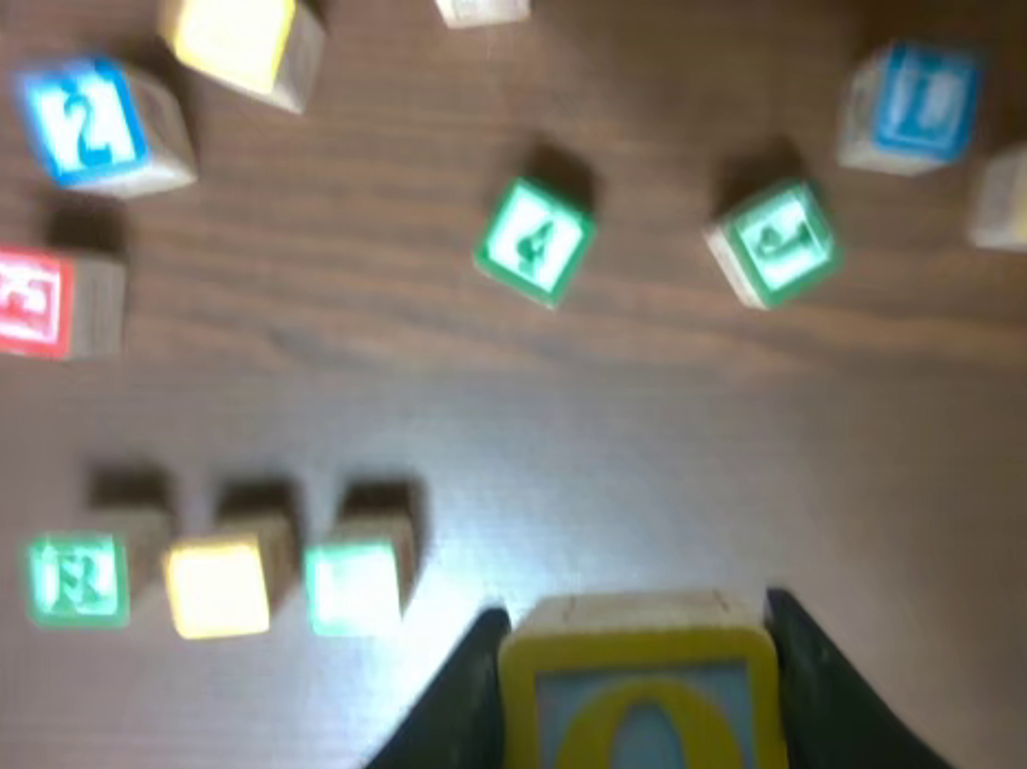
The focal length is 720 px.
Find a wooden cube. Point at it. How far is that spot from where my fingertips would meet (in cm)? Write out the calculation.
Where the fingertips would meet: pixel (615, 656), depth ≈ 9.5 cm
Wooden cube: pixel (42, 298), depth ≈ 22.1 cm
Forward = object depth - fingertip depth = 22.1 - 9.5 = 12.6 cm
Right of the fingertips ≈ -17.9 cm
Down from the fingertips ≈ -6.4 cm
Straight-line distance = √(forward² + right² + down²) = √(12.6² + (-17.9)² + (-6.4)²) = 22.8 cm
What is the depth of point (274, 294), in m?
0.255
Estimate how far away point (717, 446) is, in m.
0.276
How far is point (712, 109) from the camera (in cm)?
25.5
